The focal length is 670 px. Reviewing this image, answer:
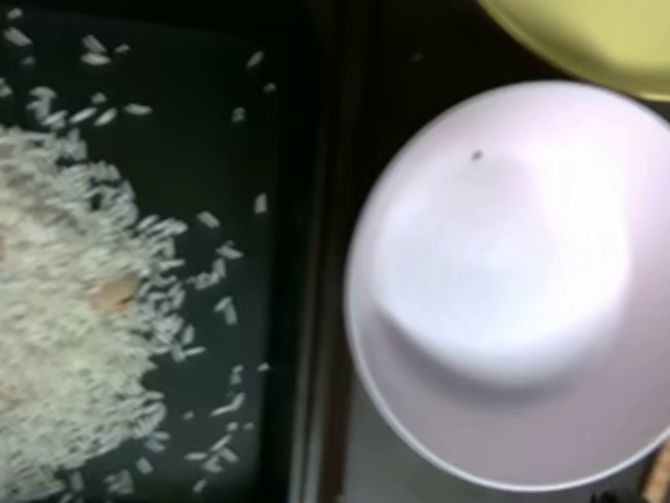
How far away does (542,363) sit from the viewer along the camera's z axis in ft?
0.78

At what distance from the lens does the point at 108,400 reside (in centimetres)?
22.5

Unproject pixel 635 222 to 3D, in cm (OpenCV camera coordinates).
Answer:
(10.4, -1.0, 22.4)

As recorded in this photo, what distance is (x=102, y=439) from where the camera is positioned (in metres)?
0.23

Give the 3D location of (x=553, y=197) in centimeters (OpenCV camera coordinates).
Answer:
(7.8, -1.9, 23.3)

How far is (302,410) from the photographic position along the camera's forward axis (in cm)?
22.1

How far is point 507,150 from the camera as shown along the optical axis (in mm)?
228

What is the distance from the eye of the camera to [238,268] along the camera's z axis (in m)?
0.23

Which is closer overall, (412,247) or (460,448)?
(460,448)

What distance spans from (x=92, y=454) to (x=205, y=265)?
7.3 centimetres

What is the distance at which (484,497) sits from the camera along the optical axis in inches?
9.42

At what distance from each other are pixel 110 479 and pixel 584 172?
19.0 centimetres

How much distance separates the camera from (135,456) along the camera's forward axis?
0.23 m

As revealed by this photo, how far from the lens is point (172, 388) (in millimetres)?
228

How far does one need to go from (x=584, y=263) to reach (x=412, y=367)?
0.241 ft

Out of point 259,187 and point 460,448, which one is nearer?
point 460,448

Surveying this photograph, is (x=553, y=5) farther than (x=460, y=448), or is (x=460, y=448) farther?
(x=553, y=5)

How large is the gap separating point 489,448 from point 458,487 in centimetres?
3.6

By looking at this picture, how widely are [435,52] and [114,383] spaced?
15.3 centimetres

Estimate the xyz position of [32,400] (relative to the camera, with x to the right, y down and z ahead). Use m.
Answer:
(-0.096, 0.048, 0.222)

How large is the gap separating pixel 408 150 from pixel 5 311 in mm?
135
